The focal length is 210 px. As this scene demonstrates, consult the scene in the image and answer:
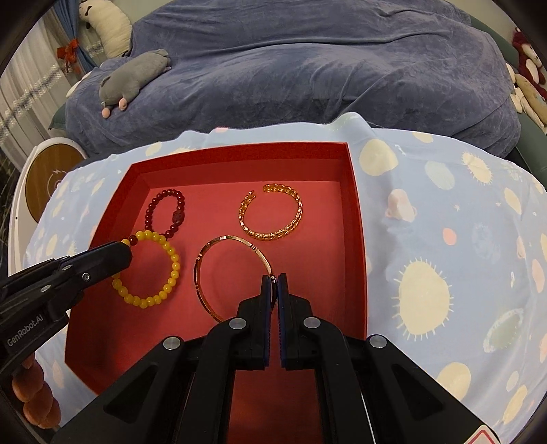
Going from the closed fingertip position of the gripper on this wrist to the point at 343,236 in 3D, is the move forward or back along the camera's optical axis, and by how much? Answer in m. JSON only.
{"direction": "forward", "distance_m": 0.043}

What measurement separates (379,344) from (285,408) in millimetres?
104

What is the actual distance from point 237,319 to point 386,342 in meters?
0.06

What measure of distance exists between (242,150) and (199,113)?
62.1cm

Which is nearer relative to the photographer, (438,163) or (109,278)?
(109,278)

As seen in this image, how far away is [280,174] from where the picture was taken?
203 millimetres

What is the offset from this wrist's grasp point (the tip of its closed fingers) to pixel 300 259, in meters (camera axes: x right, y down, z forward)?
(0.020, -0.013, 0.040)

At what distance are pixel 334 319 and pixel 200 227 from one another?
0.483 ft

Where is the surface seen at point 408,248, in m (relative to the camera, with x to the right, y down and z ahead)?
(0.108, 0.015, 0.146)

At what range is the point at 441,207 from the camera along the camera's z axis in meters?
0.17

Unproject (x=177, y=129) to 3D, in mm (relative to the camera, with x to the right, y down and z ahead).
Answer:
(-377, -389, 697)

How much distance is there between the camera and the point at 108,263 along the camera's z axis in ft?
0.33

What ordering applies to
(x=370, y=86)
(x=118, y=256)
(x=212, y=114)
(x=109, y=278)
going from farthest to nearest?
(x=212, y=114) → (x=370, y=86) → (x=109, y=278) → (x=118, y=256)

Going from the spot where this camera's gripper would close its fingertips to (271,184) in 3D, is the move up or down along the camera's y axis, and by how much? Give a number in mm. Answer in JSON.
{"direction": "up", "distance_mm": 81}

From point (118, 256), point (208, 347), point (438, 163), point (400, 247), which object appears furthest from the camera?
point (438, 163)

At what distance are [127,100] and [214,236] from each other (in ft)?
3.05

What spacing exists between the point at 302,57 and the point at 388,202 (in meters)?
0.68

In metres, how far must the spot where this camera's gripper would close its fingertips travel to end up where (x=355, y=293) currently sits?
0.05

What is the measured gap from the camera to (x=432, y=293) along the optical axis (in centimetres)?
13.4

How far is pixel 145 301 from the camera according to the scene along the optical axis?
14.5cm

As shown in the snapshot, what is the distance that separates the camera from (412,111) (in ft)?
1.68

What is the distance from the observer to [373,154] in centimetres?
19.7

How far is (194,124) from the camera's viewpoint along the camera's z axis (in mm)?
677

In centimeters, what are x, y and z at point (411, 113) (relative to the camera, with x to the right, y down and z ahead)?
(45.4, -38.7, 51.9)

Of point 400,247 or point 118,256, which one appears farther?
point 400,247

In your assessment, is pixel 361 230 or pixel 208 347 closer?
pixel 208 347

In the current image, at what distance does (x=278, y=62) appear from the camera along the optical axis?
0.54 meters
